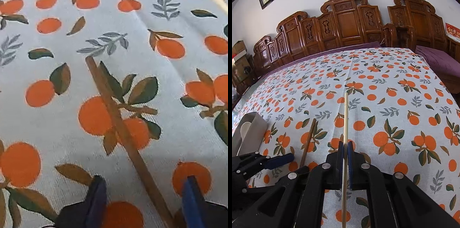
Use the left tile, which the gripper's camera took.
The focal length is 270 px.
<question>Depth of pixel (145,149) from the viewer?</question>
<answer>14.1 centimetres.</answer>
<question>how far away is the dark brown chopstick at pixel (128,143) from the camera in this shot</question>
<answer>14.4 centimetres.</answer>
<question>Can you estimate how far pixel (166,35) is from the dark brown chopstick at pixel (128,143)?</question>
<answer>9.4 centimetres.</answer>
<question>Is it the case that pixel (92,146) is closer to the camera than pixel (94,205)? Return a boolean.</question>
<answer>False</answer>
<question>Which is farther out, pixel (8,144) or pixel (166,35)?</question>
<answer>Pixel (166,35).</answer>
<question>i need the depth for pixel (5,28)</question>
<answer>21.1 centimetres.</answer>
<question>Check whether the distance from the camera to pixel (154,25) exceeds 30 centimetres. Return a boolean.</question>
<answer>False</answer>
